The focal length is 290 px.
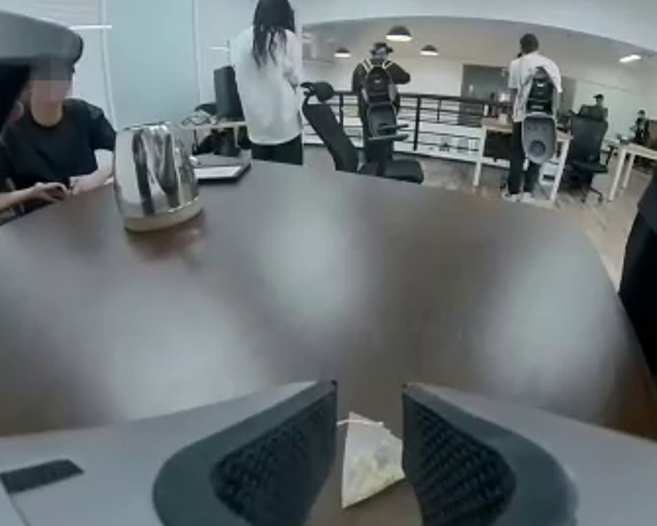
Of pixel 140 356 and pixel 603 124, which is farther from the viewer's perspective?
pixel 603 124

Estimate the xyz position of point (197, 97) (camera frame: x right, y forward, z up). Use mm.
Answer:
(-1570, 3061, 1876)

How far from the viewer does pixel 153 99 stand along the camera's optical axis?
2639 mm

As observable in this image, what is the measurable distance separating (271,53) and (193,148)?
212.0 centimetres

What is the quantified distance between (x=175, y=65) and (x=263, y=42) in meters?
2.05

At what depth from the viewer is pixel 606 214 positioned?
2.35 m

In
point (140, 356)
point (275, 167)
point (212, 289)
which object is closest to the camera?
point (140, 356)

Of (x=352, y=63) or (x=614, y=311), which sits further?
(x=352, y=63)

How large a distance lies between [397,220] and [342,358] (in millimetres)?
316

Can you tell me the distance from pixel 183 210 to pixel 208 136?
2975mm

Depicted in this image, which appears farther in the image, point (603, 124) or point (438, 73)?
point (438, 73)

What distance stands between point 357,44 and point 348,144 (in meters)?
4.44

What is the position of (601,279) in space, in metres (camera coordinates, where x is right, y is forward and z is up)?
(0.389, 0.322, -0.031)

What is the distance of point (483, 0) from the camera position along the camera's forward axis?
9.105 feet

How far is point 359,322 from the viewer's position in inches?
11.56

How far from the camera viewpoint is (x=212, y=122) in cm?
238.3

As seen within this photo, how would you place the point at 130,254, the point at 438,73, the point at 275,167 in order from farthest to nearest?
the point at 438,73, the point at 275,167, the point at 130,254

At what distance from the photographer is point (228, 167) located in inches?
31.96

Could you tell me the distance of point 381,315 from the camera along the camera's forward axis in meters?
0.30

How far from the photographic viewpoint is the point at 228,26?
9.875 feet

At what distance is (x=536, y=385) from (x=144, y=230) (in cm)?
60.2

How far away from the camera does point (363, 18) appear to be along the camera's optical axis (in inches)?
142.84

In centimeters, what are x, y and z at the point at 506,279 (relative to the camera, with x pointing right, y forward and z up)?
(23.0, 34.1, -2.4)
